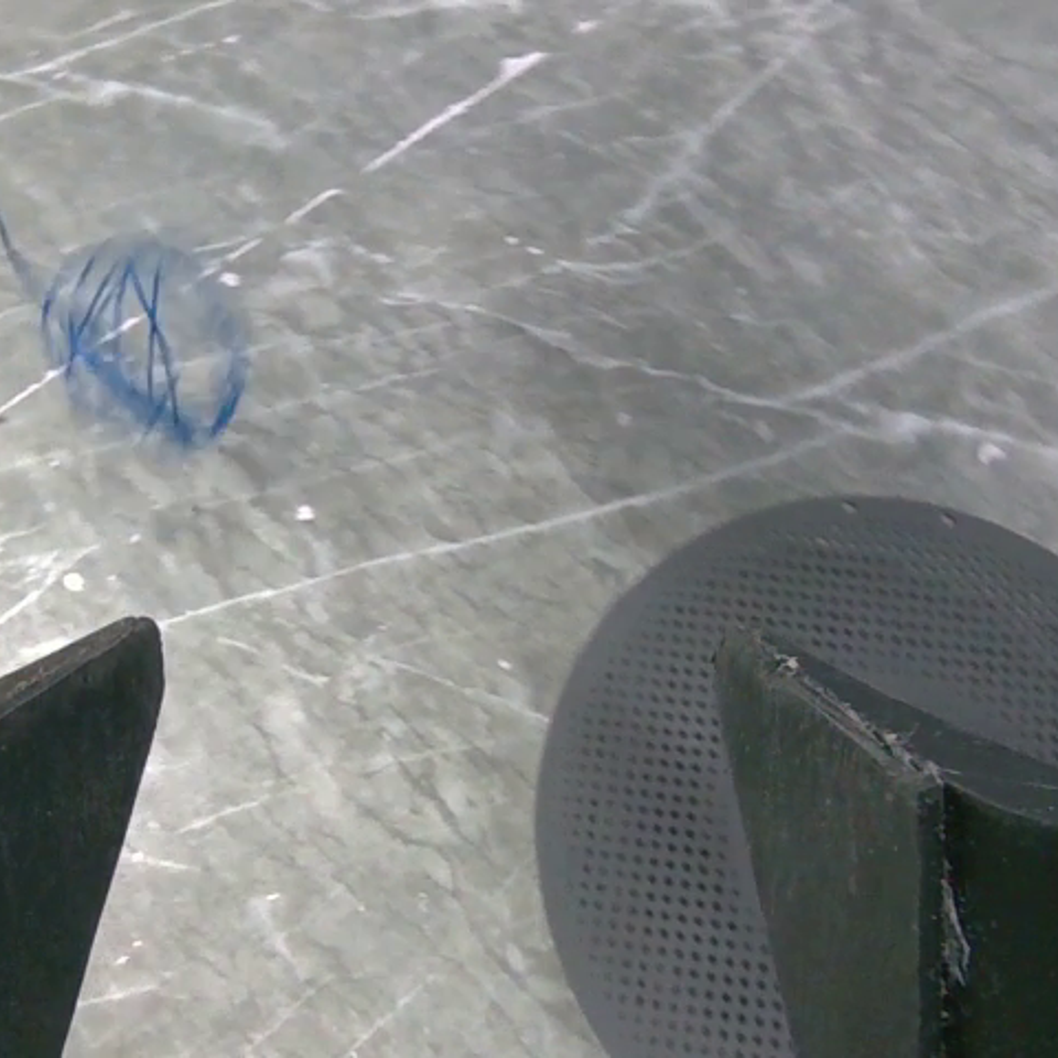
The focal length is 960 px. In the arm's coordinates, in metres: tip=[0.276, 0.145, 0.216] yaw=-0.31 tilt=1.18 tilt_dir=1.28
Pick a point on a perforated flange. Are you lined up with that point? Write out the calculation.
Perforated flange: at (893, 585)
Going straight down, the gripper lands at: (497, 753)
Error right in the image ≈ 0.124 m
Error up in the image ≈ 0.044 m
Image right, in the arm's axes = (cos(yaw), sin(yaw)) = (cos(-0.31), sin(-0.31)) = (0.952, -0.305)
Image up, in the arm's axes = (-sin(yaw), cos(yaw)) = (0.305, 0.952)
Move = error right × image right + error up × image up = 0.124 × (0.952, -0.305) + 0.044 × (0.305, 0.952) = (0.131, 0.004) m
Goal = tip + move = (0.276, 0.145) + (0.131, 0.004) = (0.407, 0.149) m
Length of the move = √(0.131² + 0.004²) = 0.131 m
Lined up (within 0.02 m)? 0.131 ≥ 0.02, so no
